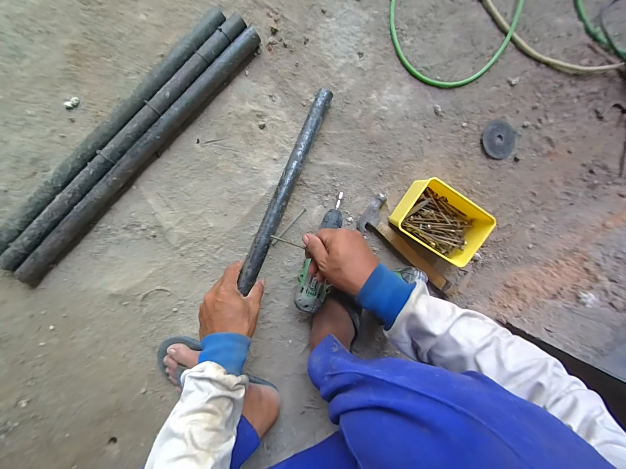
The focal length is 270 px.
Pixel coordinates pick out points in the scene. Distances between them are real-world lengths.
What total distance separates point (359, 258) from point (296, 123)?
1.031 feet

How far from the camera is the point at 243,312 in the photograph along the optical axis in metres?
0.39

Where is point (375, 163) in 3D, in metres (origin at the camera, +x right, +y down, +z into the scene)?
(0.126, -0.143, 0.538)

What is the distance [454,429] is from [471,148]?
1.738ft

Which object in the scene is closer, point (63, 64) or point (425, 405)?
point (425, 405)

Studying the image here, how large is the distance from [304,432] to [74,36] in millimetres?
863

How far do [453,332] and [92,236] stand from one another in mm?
613

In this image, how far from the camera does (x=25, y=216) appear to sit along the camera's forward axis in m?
0.45

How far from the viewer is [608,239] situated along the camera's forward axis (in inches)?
20.42

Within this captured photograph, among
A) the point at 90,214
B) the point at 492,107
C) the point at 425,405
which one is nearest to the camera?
the point at 425,405

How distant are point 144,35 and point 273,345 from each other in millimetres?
627

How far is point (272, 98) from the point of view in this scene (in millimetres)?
512

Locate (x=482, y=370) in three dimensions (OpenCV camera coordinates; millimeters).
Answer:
(186, 150, 294)

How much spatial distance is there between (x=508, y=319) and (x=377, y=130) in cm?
44.0

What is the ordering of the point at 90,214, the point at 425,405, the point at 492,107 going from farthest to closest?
the point at 492,107, the point at 90,214, the point at 425,405

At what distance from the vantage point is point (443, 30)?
20.07 inches

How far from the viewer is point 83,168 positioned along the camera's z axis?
460 millimetres

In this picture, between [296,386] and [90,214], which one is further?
[296,386]

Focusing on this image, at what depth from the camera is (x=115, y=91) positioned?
0.48 m

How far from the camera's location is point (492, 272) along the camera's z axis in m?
0.57

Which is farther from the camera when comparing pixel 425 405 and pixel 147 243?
pixel 147 243

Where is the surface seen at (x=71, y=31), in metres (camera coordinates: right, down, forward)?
(-0.422, -0.355, 0.466)

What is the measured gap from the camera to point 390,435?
21.7 centimetres
